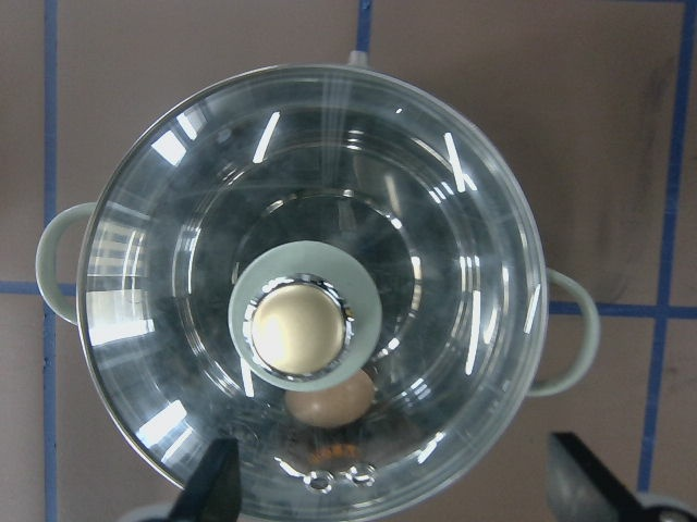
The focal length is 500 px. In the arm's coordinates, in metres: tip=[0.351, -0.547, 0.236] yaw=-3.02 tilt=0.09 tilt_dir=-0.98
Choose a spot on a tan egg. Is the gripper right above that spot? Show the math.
Tan egg: pixel (330, 399)
Where the gripper would land: (380, 341)
Gap right in the picture: about -0.033 m
Gap up in the picture: about -0.032 m
Picture right, in the arm's axes = (cos(yaw), sin(yaw)) = (cos(-3.02), sin(-3.02)) = (-0.993, -0.121)
Picture up, in the arm's axes = (-sin(yaw), cos(yaw)) = (0.121, -0.993)
Move = gap right * picture right + gap up * picture up = -0.033 * (-0.993, -0.121) + (-0.032) * (0.121, -0.993) = (0.029, 0.036) m
New position = tip + move = (0.351, -0.547) + (0.029, 0.036) = (0.380, -0.511) m
Length of the move = sqrt(0.029^2 + 0.036^2) = 0.046 m
Lined up (within 0.02 m)? 0.046 >= 0.02, so no
